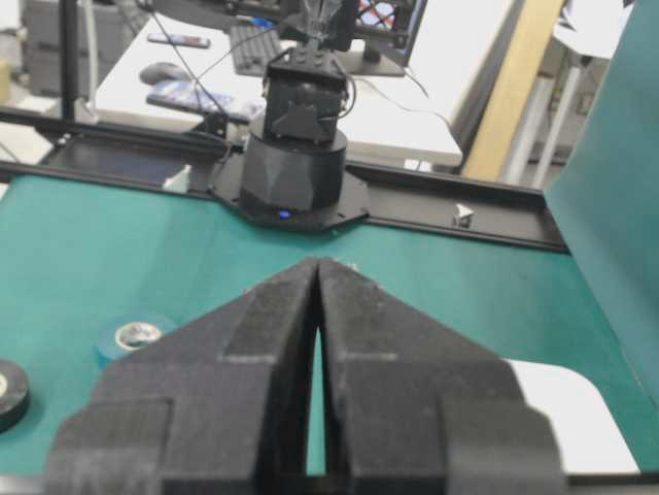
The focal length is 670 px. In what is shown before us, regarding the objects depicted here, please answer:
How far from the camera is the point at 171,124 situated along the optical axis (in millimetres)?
1146

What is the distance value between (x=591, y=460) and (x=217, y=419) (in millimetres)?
514

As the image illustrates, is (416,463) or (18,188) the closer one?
(416,463)

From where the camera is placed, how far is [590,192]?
80.7cm

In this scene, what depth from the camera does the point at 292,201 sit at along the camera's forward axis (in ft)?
2.552

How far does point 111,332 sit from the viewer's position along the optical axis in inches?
21.60

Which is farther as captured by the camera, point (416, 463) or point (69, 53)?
point (69, 53)

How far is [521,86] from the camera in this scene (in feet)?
8.131

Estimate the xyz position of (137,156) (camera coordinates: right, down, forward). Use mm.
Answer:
(-252, -134, 888)

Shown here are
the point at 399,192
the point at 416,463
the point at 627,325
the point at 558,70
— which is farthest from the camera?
the point at 558,70

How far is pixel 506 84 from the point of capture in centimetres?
247.7

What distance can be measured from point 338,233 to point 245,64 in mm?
678

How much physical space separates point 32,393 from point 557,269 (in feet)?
1.989

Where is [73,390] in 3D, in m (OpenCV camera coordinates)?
(-0.193, 0.102, 0.508)

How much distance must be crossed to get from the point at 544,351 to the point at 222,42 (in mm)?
1132

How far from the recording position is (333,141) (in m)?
0.773

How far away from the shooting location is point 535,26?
240.8 cm
